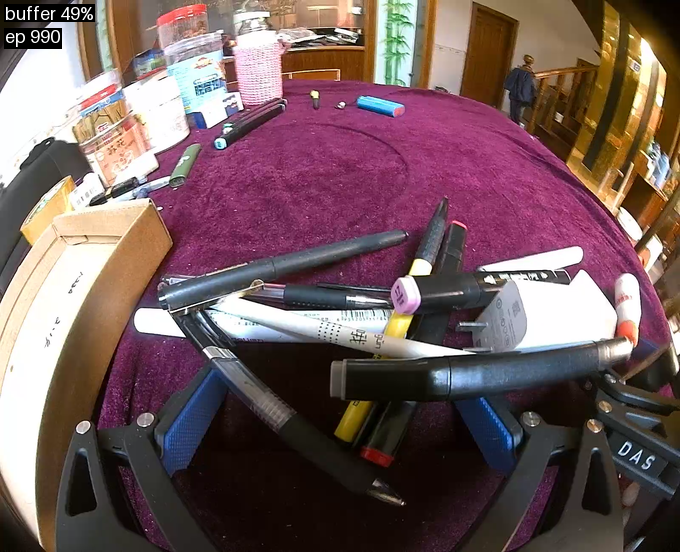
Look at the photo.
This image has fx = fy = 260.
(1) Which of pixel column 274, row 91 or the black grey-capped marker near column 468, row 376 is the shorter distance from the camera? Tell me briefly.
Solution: The black grey-capped marker near column 468, row 376 sits closer.
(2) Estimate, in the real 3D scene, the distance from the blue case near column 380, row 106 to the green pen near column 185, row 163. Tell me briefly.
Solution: The distance is about 27.6 cm.
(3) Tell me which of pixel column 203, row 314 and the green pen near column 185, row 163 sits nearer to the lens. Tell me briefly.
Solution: Pixel column 203, row 314 is closer to the camera.
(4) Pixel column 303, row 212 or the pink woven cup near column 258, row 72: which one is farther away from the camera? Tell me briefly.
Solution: The pink woven cup near column 258, row 72, I'd say.
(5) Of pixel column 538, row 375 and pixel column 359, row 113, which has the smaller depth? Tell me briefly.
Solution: Pixel column 538, row 375 is nearer.
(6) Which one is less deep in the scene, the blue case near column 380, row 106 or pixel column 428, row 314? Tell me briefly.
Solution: I'd say pixel column 428, row 314.
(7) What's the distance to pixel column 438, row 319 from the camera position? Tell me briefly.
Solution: 10.2 cm.
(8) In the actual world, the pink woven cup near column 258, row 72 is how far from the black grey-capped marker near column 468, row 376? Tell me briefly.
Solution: About 47.1 cm apart.
